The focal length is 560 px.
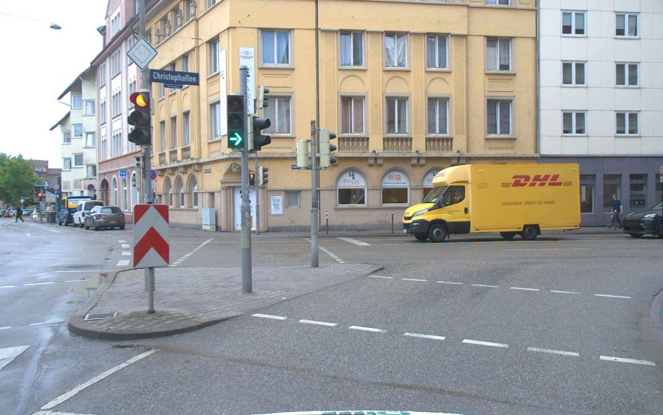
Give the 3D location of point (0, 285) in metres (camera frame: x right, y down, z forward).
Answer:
(-6.35, 1.46, 10.52)

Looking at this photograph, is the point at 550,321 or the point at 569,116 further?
the point at 569,116

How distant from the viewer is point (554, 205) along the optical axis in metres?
21.7

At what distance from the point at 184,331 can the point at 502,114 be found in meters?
27.2

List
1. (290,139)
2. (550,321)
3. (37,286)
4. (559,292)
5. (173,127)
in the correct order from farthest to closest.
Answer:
(173,127) > (290,139) > (37,286) > (559,292) > (550,321)

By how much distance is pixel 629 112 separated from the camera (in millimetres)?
31154

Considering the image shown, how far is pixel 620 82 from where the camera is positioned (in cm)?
3126

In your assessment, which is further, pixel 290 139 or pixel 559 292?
pixel 290 139

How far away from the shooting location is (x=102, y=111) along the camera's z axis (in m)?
52.5

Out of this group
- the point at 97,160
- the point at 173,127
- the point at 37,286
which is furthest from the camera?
the point at 97,160

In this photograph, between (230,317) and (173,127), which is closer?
(230,317)

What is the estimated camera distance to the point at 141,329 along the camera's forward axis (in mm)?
6383

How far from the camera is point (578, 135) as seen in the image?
30599 millimetres

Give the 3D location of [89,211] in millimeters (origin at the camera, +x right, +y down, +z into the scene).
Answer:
(-17196, 471, 38704)

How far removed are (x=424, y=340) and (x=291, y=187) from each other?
22.2 meters

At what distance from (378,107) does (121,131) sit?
86.9 feet

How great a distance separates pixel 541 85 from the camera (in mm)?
30306

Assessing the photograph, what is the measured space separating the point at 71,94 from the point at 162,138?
2993 centimetres

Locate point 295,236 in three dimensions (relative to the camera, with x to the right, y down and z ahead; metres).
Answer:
(-1.91, 1.40, 25.92)

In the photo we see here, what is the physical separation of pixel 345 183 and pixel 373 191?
1.51 m

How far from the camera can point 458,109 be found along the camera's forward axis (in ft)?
96.0

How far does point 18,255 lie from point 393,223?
16.1 m

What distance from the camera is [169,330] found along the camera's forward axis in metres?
6.63
